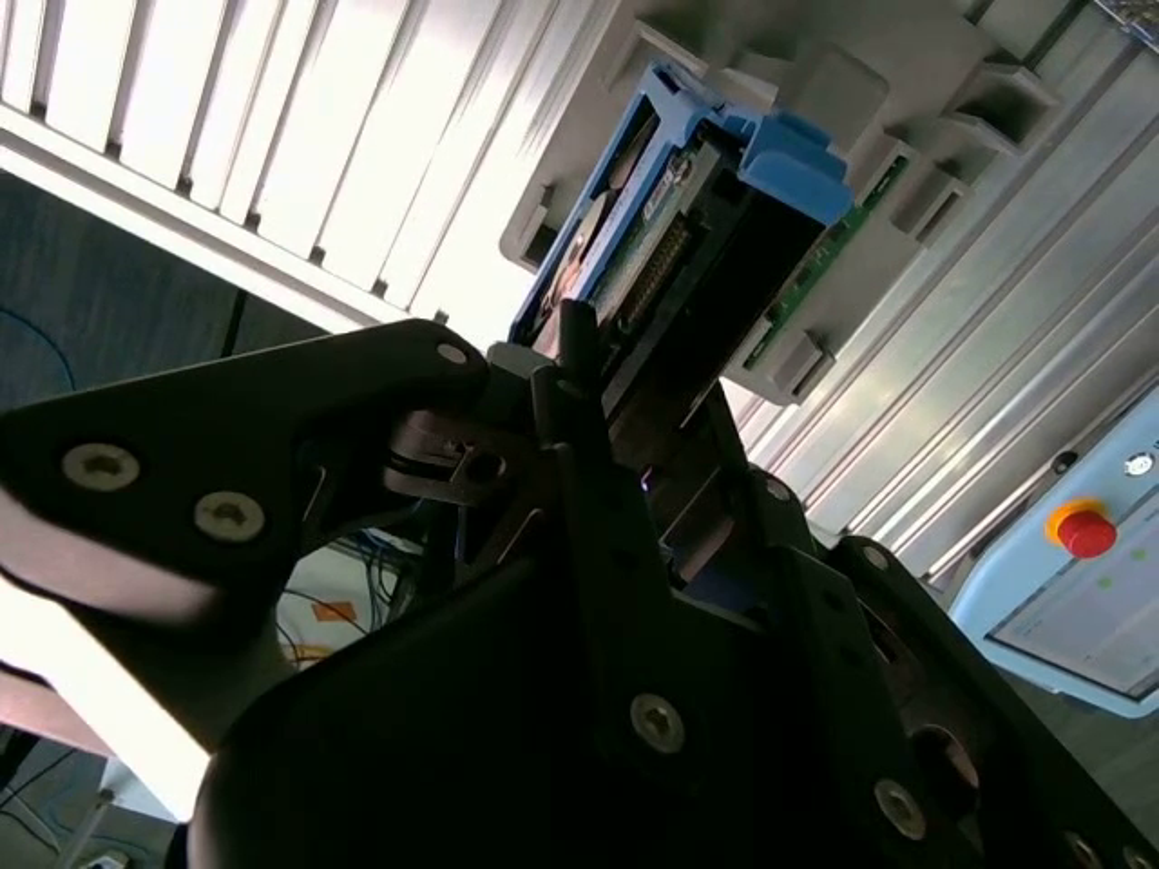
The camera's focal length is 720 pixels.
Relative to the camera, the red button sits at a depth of 43.0 cm.
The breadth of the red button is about 3.5 cm.
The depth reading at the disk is 12.6 cm.
